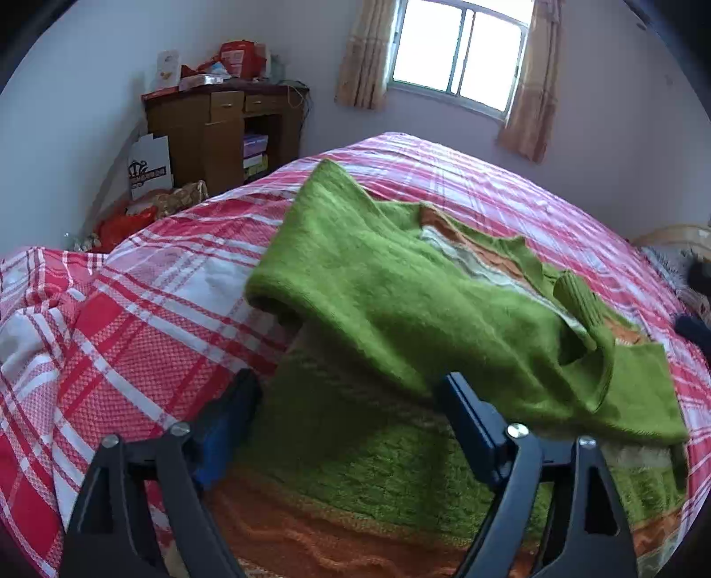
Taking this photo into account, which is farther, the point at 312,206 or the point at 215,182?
the point at 215,182

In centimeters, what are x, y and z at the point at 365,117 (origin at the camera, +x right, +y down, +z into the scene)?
(14.8, -143.1, 174.4)

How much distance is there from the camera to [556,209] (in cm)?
62.8

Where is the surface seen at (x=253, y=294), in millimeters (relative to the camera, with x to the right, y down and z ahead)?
(-37, -4, 104)

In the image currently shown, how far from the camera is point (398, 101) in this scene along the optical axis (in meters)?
1.608

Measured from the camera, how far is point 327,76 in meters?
1.580

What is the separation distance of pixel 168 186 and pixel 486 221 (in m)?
1.606

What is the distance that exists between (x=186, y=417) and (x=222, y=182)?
5.153 ft

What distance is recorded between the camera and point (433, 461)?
3.75 inches

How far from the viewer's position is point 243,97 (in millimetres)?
1116

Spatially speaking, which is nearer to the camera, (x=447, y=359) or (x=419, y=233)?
(x=447, y=359)

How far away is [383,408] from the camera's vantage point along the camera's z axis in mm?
109

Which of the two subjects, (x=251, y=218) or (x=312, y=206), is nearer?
(x=312, y=206)

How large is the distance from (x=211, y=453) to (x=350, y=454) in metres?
0.052

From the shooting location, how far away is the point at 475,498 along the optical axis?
8.3 cm

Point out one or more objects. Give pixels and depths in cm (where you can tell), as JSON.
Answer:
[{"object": "white paper bag", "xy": [149, 167], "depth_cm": 110.8}, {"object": "wooden desk", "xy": [222, 129], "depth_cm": 111.7}, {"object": "green knitted sweater", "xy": [381, 284], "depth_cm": 13.1}, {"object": "red-and-white checked bed", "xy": [151, 284], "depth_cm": 14.6}, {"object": "curtained window", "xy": [457, 53]}]

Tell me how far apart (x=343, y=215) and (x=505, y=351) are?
0.120 meters

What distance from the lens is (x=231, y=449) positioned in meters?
0.078
